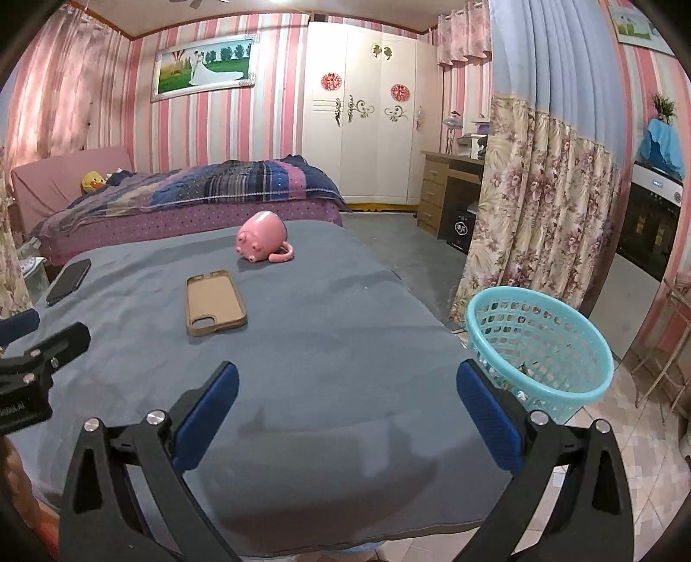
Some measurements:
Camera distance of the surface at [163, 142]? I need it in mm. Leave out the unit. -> 2313
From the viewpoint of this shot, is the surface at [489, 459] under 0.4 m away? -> Yes
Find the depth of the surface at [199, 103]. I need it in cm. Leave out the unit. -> 224.2
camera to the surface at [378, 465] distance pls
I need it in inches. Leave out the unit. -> 6.4
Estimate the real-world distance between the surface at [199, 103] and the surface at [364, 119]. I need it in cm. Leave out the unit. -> 196.1
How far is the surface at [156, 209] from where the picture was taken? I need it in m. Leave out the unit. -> 1.062
